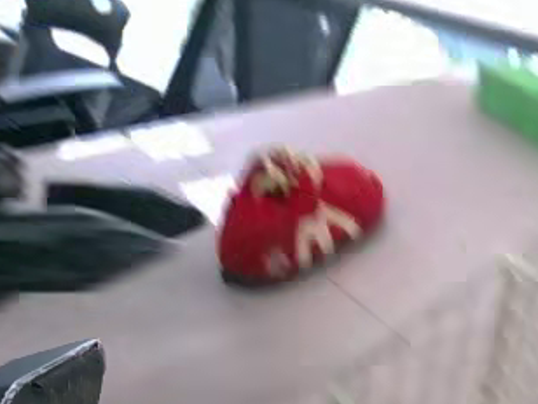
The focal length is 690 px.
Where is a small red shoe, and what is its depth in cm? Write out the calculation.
Location: (296, 210)
Opposite edges: (301, 156), (301, 271)
Size in the image = 271 − 156 = 115 px
True size ≈ 7.6 cm
Distance = focal length × true size / size in the image = 690 × 7.6 / 115 = 45.6 cm
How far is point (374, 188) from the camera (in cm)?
48.0
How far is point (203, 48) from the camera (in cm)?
108.9
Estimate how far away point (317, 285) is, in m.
0.466
